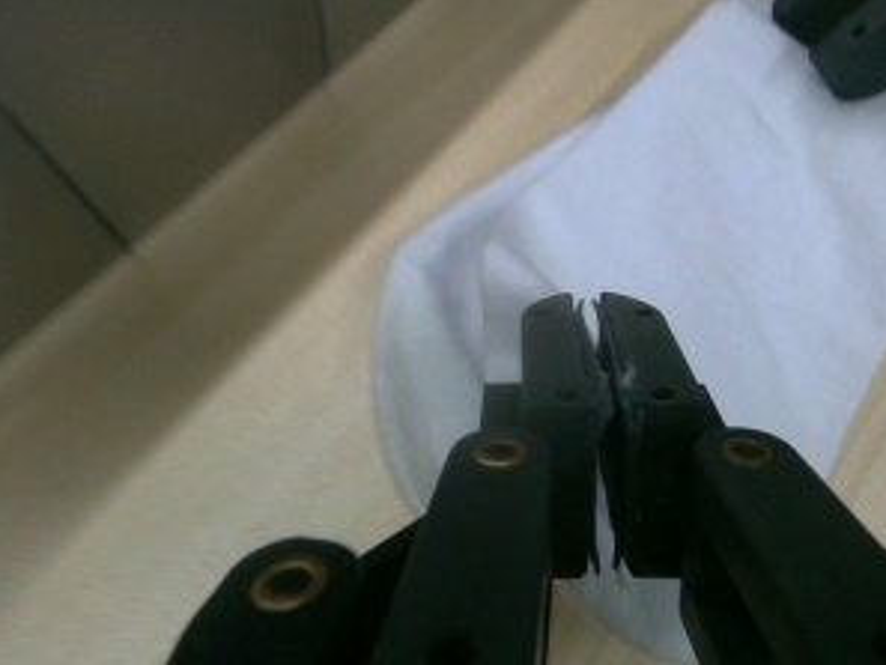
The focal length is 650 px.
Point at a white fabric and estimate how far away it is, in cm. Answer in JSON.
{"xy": [726, 204], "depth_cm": 15.3}
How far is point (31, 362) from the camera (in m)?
0.12
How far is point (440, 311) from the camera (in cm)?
13.0
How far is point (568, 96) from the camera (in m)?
0.17
